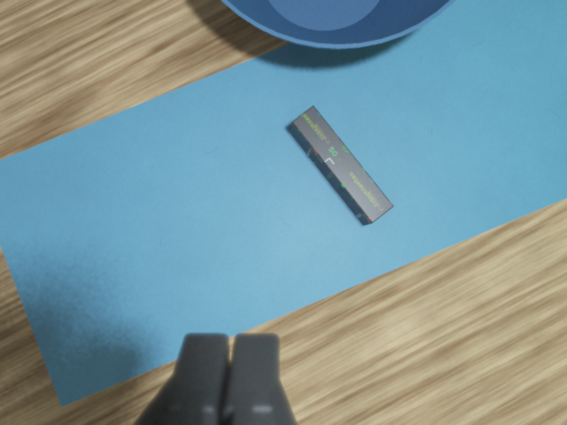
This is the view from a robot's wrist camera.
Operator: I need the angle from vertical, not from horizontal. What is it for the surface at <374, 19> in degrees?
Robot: 29
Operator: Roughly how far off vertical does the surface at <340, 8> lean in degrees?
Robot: 90
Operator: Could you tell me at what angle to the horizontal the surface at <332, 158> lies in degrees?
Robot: 0
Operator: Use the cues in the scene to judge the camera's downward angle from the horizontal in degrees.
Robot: 86
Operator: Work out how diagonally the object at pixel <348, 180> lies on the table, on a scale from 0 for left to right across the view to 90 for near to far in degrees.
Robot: 52
